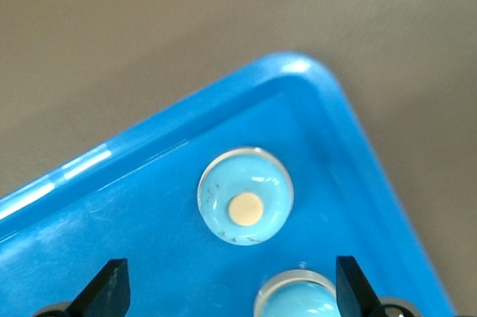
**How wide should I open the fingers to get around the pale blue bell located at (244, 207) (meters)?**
~0.060 m.

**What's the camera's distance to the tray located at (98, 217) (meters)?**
~0.248 m.

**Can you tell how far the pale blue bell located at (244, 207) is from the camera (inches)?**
~8.2 in.

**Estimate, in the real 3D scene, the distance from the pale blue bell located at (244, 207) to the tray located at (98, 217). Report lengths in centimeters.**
~11.3 cm.

